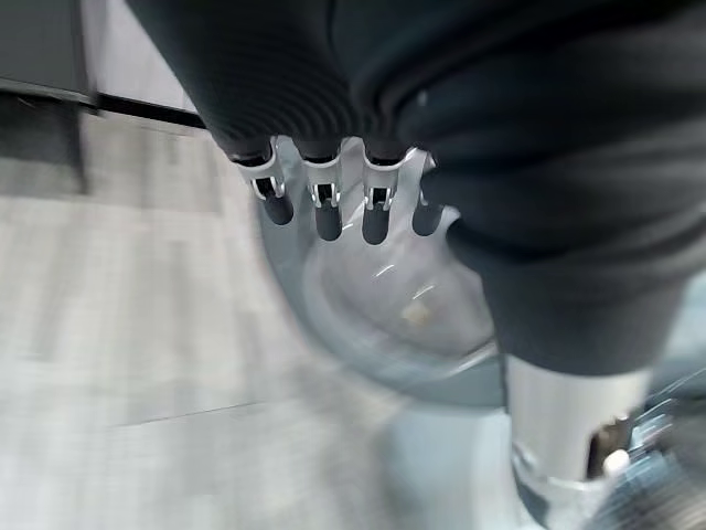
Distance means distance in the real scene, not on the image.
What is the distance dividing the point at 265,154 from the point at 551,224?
9.7 cm

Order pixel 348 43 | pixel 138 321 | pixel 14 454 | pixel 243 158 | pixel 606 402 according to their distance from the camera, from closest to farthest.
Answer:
1. pixel 348 43
2. pixel 606 402
3. pixel 243 158
4. pixel 14 454
5. pixel 138 321

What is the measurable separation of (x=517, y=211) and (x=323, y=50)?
46mm

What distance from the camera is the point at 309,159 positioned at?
145 mm

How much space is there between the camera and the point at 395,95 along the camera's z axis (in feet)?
0.215

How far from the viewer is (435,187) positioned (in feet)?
0.251

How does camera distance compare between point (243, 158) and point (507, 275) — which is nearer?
point (507, 275)

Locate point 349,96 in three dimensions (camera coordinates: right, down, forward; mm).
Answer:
(-2, -40, 73)

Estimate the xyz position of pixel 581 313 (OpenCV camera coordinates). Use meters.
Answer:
(0.046, 0.006, 0.073)

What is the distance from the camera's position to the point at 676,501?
325 mm

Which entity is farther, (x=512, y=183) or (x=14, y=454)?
(x=14, y=454)

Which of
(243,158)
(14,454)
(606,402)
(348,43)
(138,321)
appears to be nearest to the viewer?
(348,43)

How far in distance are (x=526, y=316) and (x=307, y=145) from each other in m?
0.089

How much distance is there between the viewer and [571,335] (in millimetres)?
77

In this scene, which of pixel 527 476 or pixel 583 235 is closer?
pixel 583 235

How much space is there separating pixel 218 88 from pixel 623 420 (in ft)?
0.393

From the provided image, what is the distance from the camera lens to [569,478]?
3.81 inches

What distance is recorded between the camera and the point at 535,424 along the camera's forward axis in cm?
9.4

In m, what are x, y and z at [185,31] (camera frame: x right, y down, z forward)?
(-0.032, -0.047, 0.064)

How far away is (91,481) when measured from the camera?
0.445 metres

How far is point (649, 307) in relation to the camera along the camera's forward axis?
0.218 ft

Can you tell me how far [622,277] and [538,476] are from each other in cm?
7.0
